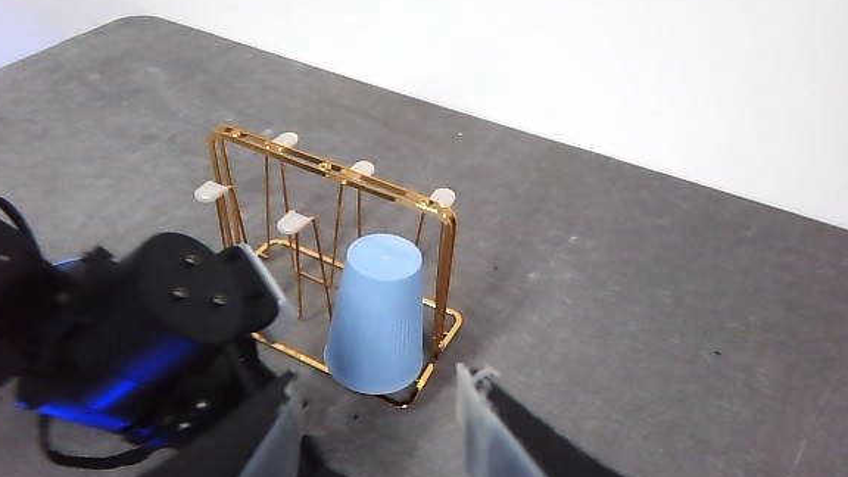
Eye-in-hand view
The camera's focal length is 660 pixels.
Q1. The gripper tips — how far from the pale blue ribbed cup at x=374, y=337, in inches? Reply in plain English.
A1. I estimate 14.5 inches.

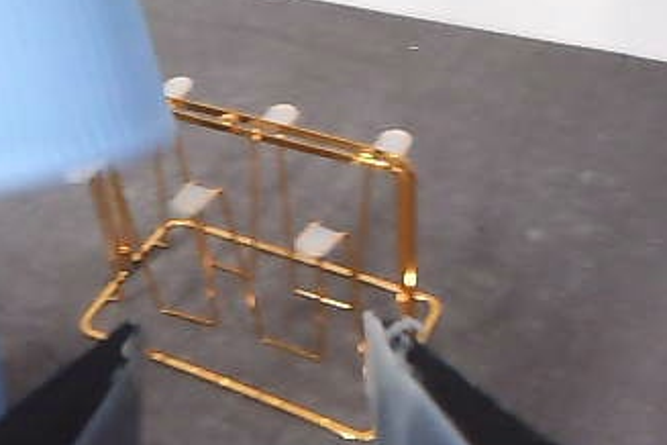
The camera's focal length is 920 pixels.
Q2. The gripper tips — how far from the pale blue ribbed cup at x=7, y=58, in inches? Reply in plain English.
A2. I estimate 6.4 inches.

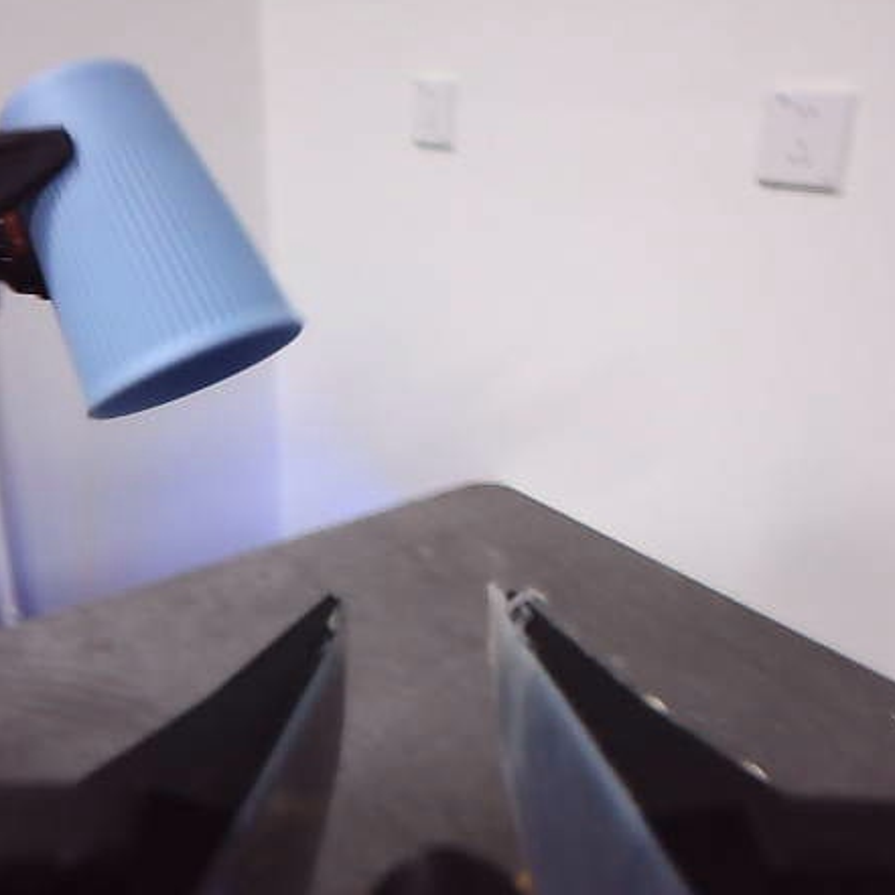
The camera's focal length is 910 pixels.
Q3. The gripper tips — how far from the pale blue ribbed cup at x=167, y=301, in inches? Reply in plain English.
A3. I estimate 7.2 inches.

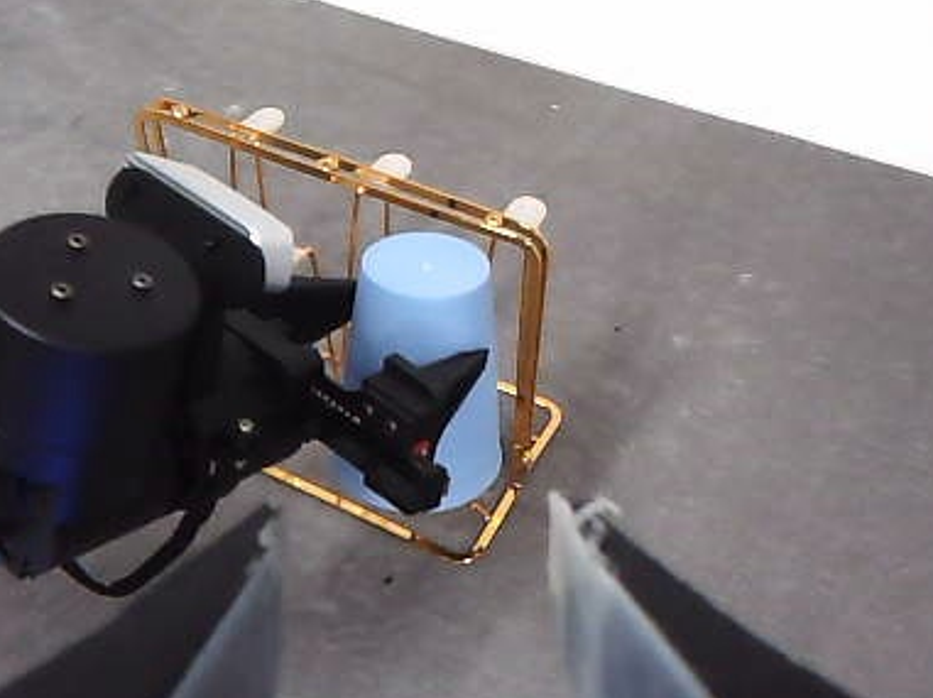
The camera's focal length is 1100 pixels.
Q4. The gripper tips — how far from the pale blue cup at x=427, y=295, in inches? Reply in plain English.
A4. I estimate 10.3 inches.

